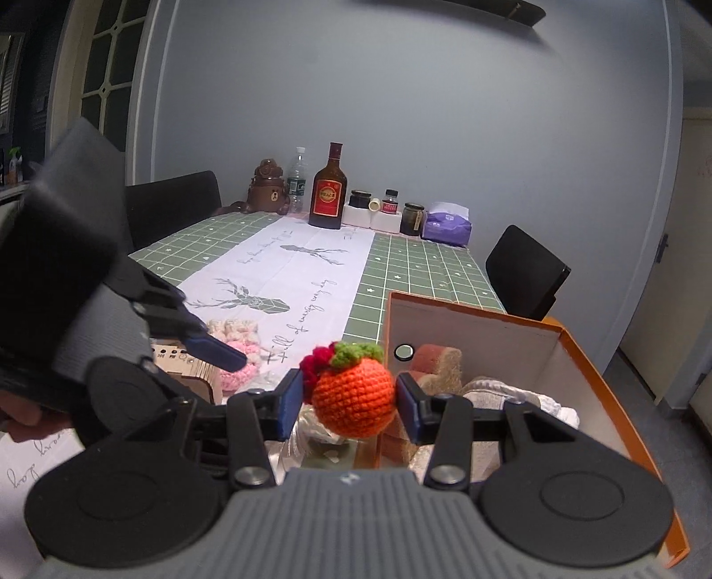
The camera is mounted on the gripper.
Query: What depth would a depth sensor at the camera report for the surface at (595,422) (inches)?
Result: 9.0 inches
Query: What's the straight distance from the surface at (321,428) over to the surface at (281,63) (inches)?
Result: 45.3 inches
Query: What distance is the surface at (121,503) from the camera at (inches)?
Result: 1.6 inches
